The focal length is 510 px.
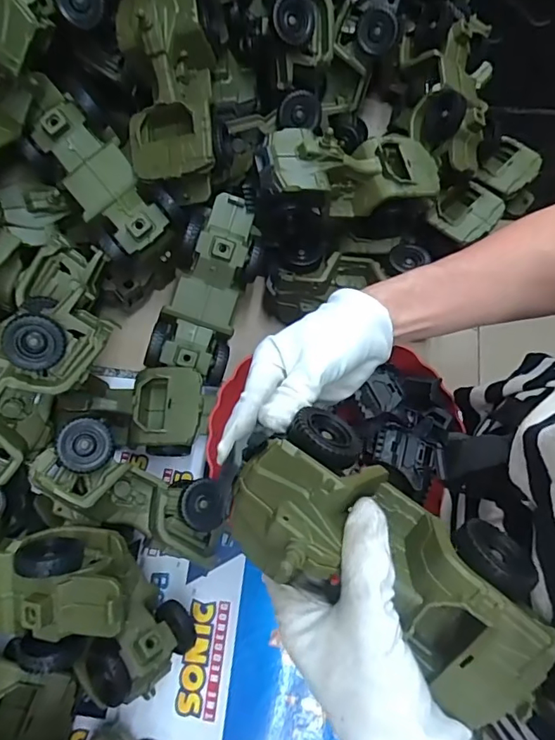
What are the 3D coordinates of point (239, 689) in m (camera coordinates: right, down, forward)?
(-0.035, 0.292, 0.462)

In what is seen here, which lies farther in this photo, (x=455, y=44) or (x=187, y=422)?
(x=455, y=44)

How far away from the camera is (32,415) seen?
0.434 m

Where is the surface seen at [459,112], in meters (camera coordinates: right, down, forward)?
(0.186, -0.262, 0.515)

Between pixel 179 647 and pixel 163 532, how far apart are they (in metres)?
0.106

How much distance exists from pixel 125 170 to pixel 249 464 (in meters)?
0.330

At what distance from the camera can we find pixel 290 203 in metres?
0.470

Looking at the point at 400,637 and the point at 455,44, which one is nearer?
the point at 400,637

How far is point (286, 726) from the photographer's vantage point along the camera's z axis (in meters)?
0.446

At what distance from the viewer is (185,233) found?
483 mm

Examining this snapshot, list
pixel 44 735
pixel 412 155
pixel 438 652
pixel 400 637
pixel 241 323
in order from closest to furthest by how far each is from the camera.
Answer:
pixel 400 637, pixel 438 652, pixel 44 735, pixel 412 155, pixel 241 323

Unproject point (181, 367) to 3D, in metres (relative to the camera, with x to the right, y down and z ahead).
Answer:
(-0.095, -0.002, 0.502)

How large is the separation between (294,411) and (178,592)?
10.88 inches

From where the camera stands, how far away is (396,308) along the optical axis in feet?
1.160

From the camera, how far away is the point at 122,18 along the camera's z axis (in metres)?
0.446

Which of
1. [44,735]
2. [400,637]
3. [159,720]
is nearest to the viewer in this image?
[400,637]

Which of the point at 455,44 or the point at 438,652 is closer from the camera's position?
the point at 438,652

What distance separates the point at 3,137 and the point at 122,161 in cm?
9.8

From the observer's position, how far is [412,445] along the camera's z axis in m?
0.490

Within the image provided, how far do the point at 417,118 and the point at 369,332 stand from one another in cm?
33.5

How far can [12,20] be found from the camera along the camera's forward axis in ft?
1.210

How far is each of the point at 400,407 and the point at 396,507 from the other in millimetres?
209

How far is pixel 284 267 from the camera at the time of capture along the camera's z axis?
1.749ft
